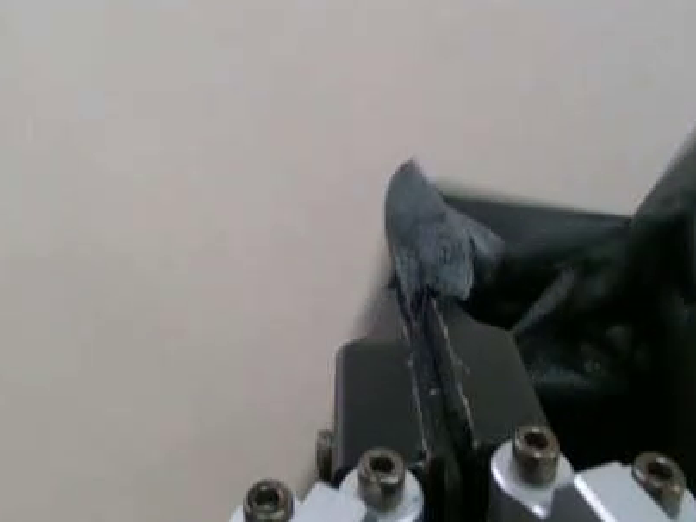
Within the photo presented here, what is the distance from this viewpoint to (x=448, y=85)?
30.1 cm

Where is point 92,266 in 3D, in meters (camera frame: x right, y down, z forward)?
(-0.151, 0.002, 0.328)

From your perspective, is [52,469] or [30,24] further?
[30,24]

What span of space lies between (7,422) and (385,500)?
12.12 inches

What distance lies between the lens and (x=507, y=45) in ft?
0.980

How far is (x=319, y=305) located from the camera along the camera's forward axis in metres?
0.286

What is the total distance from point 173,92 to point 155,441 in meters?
0.159

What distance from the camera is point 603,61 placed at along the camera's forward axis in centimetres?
28.3

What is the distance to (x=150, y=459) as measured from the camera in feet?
0.940

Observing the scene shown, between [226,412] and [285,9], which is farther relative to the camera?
[285,9]

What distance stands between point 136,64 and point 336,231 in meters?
0.165

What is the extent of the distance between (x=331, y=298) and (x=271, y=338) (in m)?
0.035

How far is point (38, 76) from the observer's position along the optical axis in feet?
1.246

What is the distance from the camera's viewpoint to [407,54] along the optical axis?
31.3cm

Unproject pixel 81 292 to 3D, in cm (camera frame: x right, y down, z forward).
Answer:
(-15.6, 1.4, 32.6)

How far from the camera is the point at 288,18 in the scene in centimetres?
33.9

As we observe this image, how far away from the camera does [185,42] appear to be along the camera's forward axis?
355 mm

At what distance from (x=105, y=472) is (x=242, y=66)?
189mm

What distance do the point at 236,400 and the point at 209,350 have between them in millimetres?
27

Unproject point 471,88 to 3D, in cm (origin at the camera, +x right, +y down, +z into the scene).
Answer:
(6.3, -6.7, 29.8)
